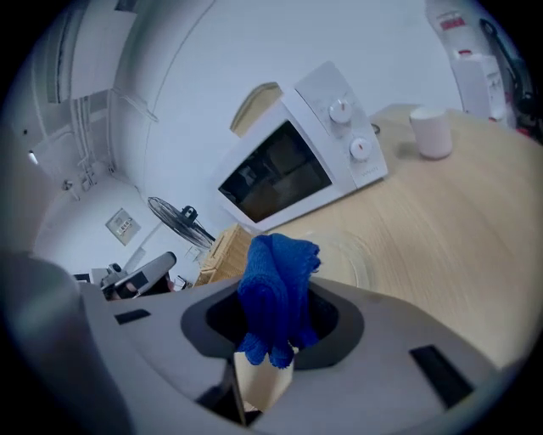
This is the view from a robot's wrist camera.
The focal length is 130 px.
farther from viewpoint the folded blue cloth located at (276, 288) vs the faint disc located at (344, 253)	the faint disc
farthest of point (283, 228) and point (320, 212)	point (283, 228)
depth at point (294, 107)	19.2 cm
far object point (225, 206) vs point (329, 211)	point (225, 206)
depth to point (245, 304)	7.3 cm
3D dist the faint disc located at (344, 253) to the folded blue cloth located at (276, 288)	19.0 cm
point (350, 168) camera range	23.9 cm
